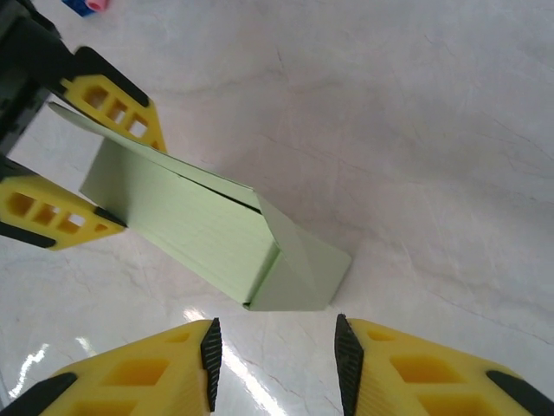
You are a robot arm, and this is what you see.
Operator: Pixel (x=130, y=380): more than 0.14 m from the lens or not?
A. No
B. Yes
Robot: A
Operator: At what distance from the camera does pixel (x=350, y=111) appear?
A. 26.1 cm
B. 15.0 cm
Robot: A
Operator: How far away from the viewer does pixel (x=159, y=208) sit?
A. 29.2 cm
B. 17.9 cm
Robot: B
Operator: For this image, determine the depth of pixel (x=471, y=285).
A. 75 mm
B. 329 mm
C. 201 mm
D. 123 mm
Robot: C
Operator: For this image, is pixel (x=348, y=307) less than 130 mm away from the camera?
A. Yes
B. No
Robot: B
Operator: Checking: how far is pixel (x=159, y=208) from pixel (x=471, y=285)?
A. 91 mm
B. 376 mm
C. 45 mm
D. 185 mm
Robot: D
